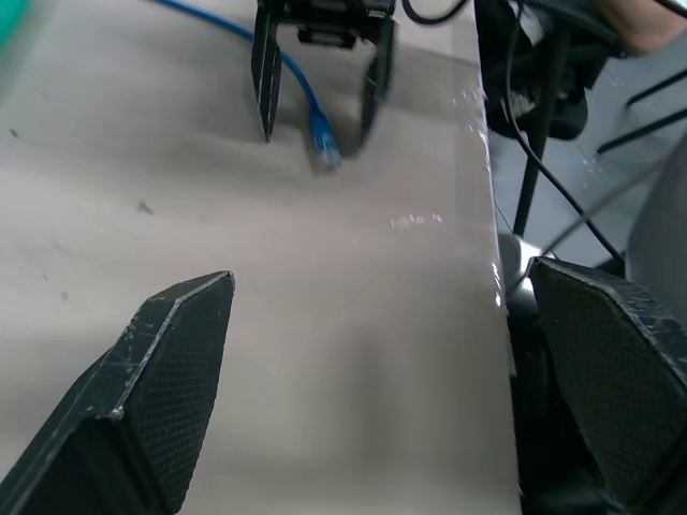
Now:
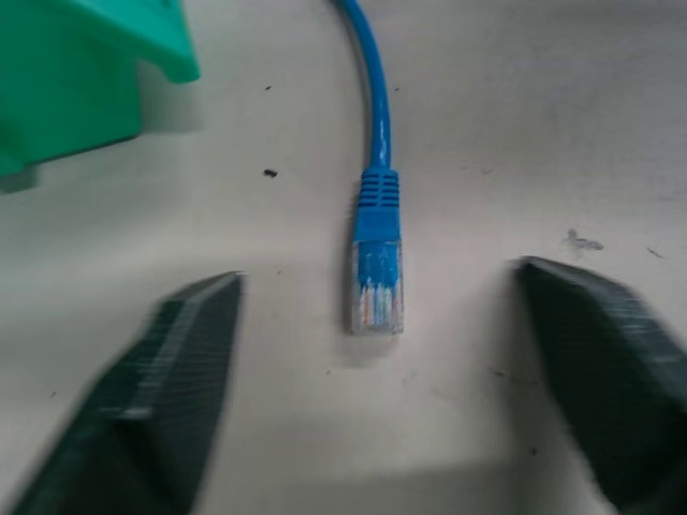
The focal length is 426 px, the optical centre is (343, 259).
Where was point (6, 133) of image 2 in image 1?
out of view
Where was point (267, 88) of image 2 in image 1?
[37, 96]
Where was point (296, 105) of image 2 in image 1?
[44, 108]
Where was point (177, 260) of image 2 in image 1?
out of view
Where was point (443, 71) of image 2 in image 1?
[130, 117]
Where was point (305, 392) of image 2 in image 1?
out of view
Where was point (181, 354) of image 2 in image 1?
on the gripper
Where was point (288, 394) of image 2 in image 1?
out of view
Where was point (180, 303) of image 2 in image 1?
on the gripper
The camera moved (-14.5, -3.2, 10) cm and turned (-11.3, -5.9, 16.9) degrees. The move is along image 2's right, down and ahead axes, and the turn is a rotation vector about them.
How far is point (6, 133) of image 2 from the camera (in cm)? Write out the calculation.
Match in image 1: out of view, so can't triangulate
Depth by eye ~ 10.1 cm
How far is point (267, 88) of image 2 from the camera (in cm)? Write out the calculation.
Match in image 1: (37, 96)
Lens distortion: small
Corrected for the turn = (37, 96) rotated by (11.3, 5.9, -16.9) degrees = (34, 103)
Shift in x = 34 - 267 = -233 px
Pixels from centre = 34 - 343 = -309 px
Depth = (focal length * move right - pixels from centre * move ahead) / shift = (426 * (-14.5) - (-309) * 10) / (-233) = (-6177 - (-3090)) / (-233) = -3087 / (-233) = 13.2 cm
